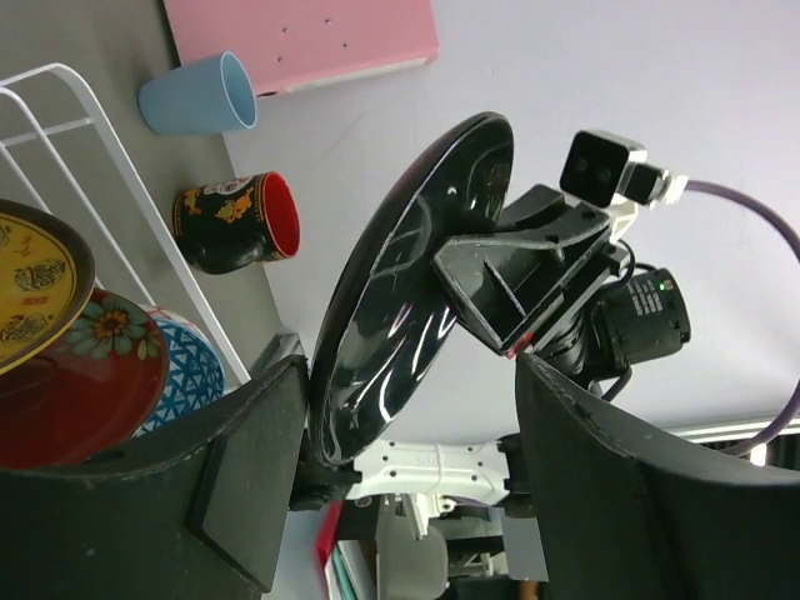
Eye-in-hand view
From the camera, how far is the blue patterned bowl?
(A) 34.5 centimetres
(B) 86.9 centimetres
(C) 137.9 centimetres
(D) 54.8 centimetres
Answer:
(A) 34.5 centimetres
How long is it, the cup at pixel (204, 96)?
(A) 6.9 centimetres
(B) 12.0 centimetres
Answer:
(B) 12.0 centimetres
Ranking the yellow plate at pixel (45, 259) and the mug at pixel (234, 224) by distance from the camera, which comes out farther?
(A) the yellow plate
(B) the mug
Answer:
(B) the mug
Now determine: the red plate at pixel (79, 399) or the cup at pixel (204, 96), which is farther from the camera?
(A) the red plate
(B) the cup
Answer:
(B) the cup
